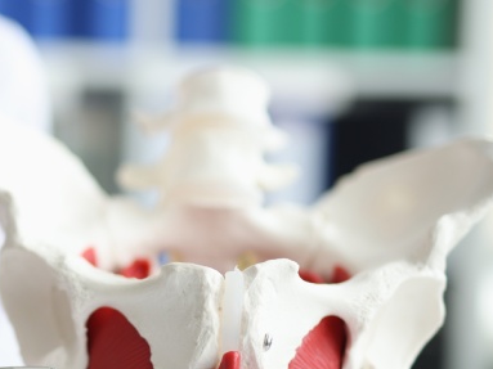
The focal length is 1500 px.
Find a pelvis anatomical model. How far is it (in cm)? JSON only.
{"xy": [224, 292], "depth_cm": 59.0}
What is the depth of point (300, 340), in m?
0.611
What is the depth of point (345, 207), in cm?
71.3
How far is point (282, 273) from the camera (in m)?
0.593
